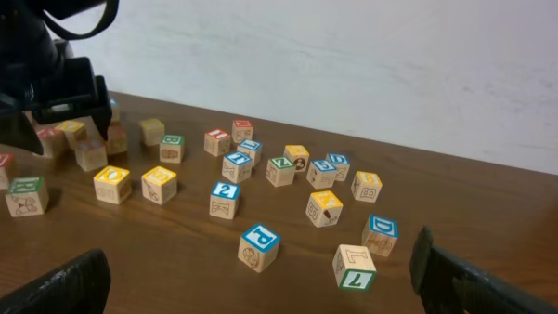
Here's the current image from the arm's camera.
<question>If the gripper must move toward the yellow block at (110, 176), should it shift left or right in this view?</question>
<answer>left</answer>
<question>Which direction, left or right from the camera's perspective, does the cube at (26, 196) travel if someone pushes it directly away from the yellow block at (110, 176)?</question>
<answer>left</answer>
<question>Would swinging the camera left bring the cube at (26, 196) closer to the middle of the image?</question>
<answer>yes</answer>
